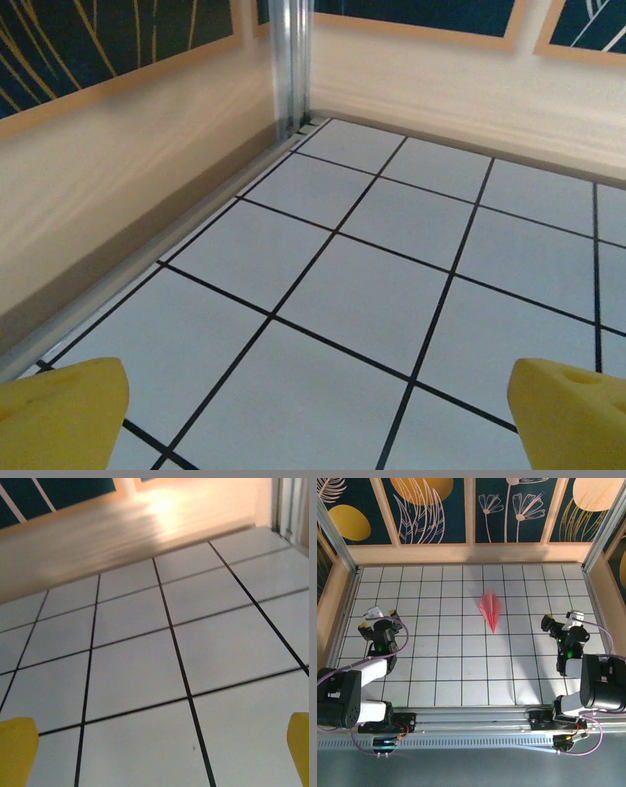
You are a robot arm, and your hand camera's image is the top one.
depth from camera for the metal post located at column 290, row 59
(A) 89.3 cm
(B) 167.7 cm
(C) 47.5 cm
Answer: C
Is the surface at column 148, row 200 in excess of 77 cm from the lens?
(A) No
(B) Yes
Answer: A
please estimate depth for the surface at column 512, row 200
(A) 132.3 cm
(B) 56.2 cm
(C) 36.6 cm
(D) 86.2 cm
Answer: C
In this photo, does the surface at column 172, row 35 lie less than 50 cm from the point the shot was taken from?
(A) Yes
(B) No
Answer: A
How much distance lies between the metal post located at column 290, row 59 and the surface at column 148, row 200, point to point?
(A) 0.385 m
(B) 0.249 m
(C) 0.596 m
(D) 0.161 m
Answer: B
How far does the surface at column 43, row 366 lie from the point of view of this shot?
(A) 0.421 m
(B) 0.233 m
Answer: B
